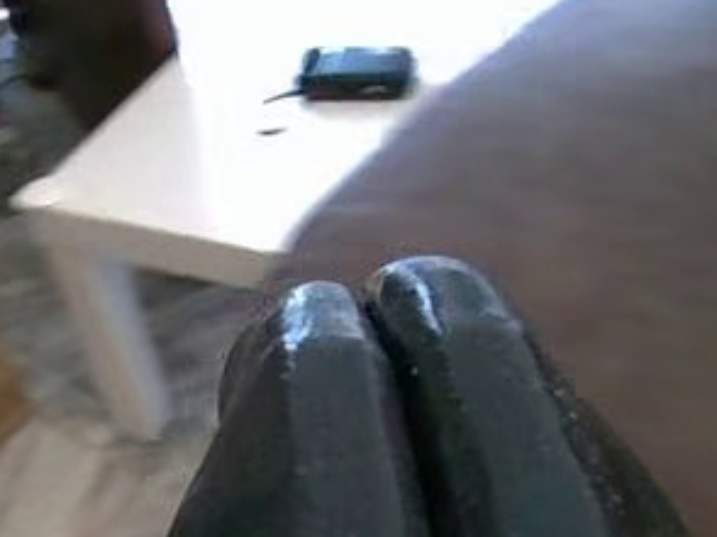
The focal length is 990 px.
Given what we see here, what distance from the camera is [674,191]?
463 mm

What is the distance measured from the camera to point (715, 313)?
42.9 cm

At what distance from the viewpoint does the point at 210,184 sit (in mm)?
876

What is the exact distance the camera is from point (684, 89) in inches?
20.34

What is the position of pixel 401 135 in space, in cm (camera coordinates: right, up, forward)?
(2.1, 6.9, 52.8)

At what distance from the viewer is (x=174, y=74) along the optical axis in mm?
1051

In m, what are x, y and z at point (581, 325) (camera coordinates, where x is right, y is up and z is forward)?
(0.089, -0.024, 0.411)

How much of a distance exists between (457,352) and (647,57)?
499 mm

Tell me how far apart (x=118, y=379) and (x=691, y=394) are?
0.741 metres

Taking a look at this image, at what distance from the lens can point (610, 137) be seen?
48.4cm

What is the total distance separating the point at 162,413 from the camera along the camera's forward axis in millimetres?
1088

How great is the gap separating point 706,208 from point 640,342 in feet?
0.280

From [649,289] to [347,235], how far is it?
134mm

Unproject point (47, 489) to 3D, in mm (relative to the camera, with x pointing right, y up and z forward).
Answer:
(-345, -244, 1055)

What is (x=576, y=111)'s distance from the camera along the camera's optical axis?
1.646ft

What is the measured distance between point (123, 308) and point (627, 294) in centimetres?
66.0

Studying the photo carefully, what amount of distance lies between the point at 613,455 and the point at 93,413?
1.129 metres

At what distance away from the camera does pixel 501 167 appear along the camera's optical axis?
0.472 meters
